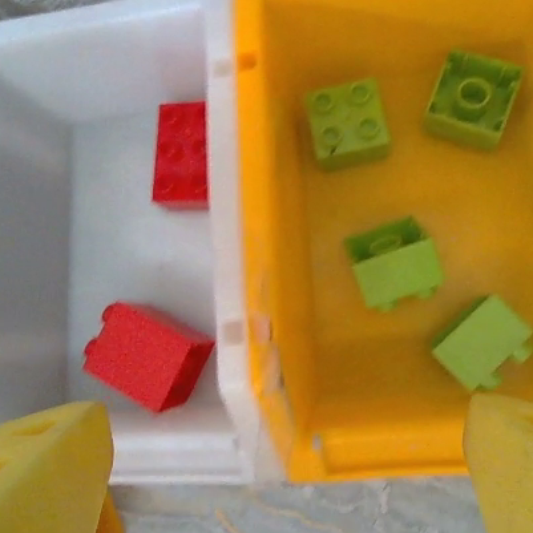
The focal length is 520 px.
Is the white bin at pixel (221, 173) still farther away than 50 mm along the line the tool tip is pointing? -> Yes
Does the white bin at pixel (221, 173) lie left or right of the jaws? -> Left
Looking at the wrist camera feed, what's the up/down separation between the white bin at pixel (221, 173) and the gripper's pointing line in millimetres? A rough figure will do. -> Up by 15 mm
